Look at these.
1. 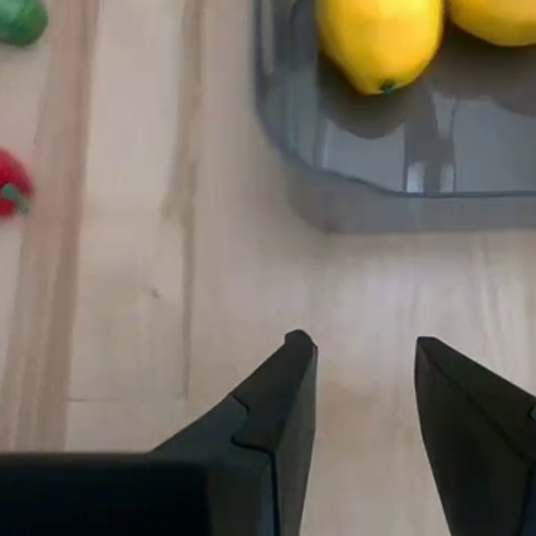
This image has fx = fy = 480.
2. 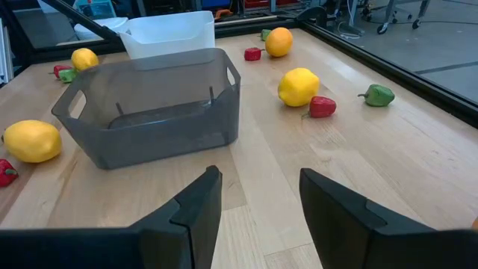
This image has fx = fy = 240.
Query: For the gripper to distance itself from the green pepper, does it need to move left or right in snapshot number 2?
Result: Left.
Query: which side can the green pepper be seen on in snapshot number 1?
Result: Left.
